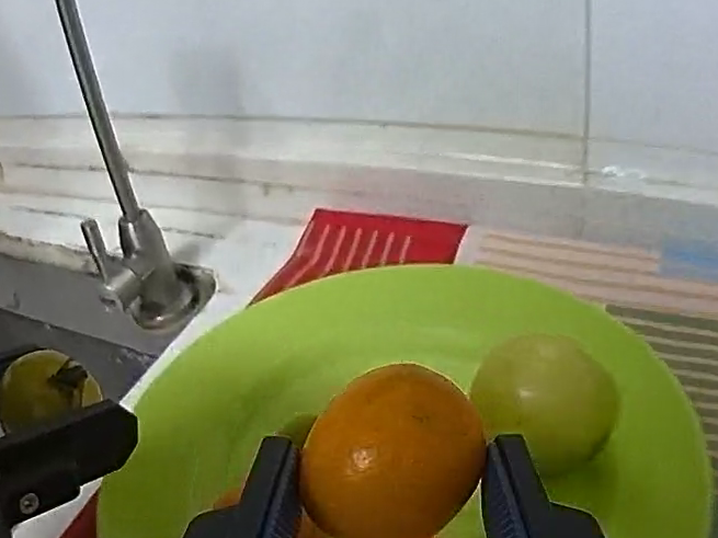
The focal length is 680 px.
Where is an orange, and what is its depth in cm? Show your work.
Location: (396, 449)
Edge pixels: (323, 528), (461, 391)
Apparent size = √((461 - 323)² + (528 - 391)²) = 194 px
True size ≈ 3.3 cm
Distance = focal length × true size / apparent size = 680 × 3.3 / 194 = 11.6 cm
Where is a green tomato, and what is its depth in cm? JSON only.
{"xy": [536, 386], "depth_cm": 22.3}
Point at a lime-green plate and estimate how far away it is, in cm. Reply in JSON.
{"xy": [269, 366], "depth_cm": 28.9}
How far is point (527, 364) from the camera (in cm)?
22.7
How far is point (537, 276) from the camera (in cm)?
32.4
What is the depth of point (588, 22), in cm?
29.1
